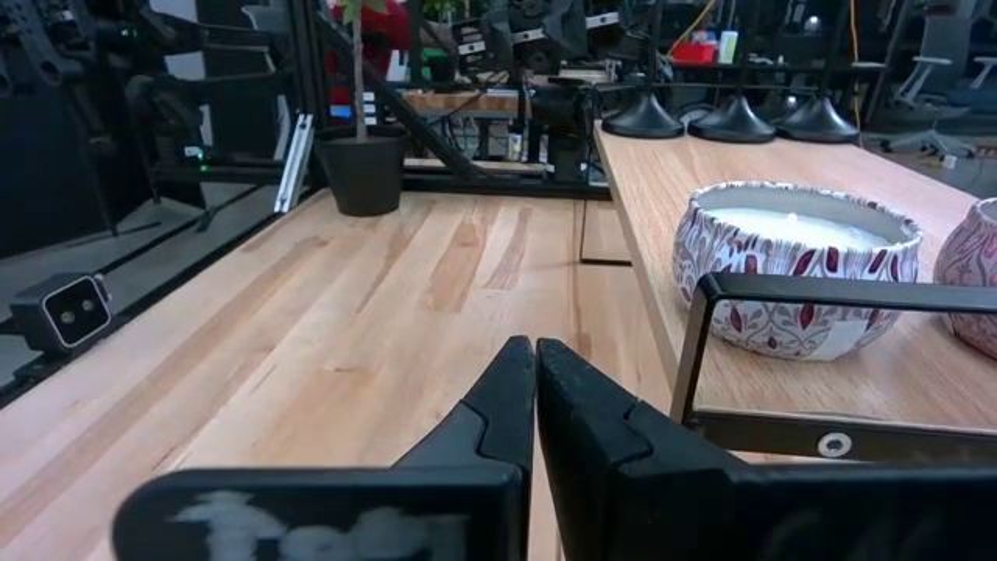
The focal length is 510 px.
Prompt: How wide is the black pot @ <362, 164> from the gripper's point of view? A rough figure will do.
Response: 0.09 metres, roughly.

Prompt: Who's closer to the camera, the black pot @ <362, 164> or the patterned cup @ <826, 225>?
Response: The patterned cup, I think.

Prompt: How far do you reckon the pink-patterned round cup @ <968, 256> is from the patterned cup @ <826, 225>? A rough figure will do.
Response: The distance is about 0.04 metres.

